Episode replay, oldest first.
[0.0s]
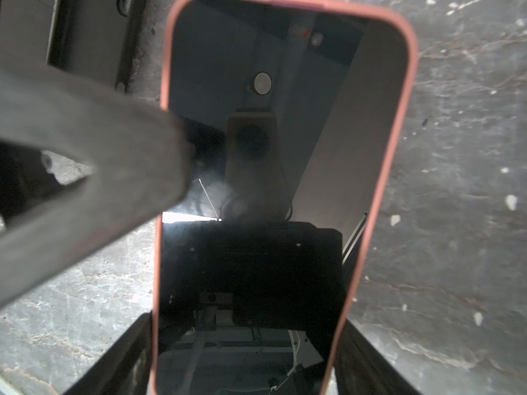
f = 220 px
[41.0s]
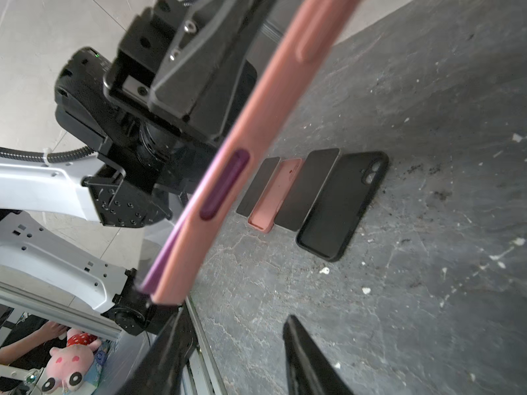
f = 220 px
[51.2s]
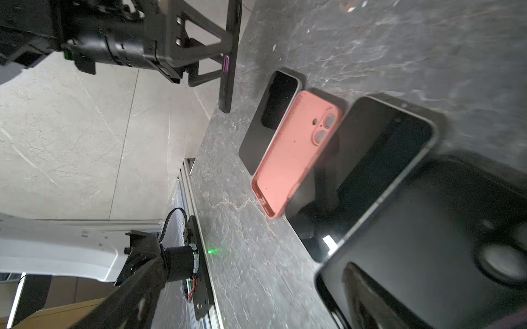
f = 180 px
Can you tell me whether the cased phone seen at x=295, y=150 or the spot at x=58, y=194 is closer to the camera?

cased phone seen at x=295, y=150

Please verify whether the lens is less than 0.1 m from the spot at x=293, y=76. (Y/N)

N

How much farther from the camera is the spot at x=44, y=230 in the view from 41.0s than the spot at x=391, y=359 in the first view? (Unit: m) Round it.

0.18

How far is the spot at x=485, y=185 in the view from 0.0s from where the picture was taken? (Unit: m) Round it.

0.12

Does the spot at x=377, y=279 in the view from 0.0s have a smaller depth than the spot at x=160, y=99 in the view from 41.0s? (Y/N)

N

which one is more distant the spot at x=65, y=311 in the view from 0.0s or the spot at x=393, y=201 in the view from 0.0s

spot at x=65, y=311 in the view from 0.0s

